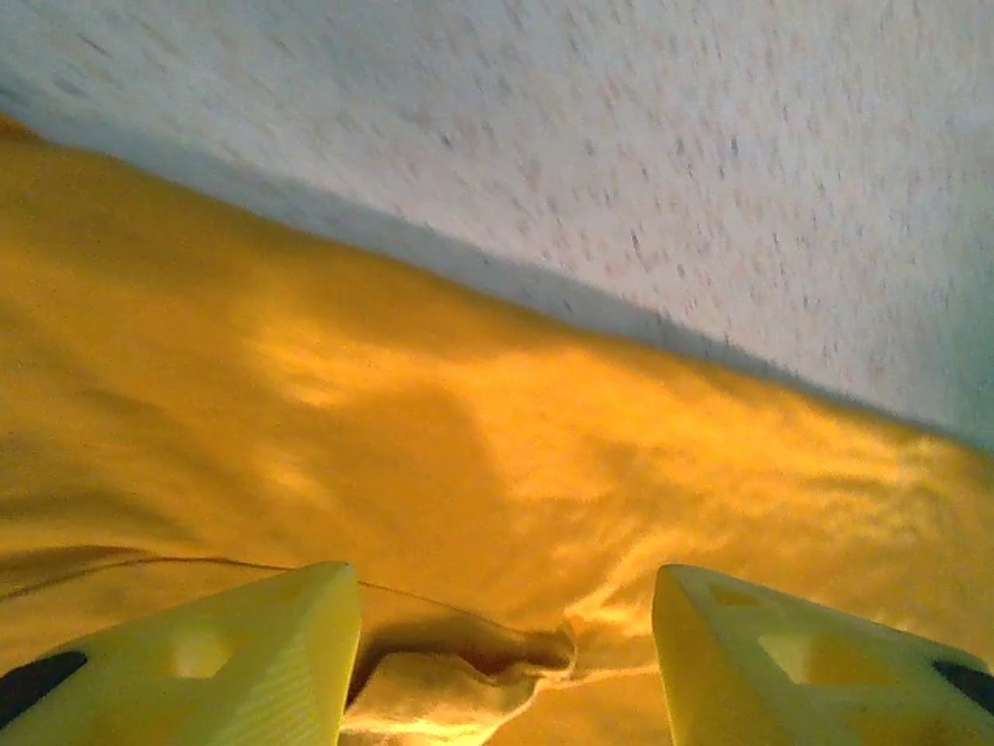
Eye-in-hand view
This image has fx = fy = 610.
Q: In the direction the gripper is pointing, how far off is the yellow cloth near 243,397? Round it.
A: 7 centimetres in the pointing direction.
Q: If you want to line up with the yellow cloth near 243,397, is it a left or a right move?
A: Left, I think.
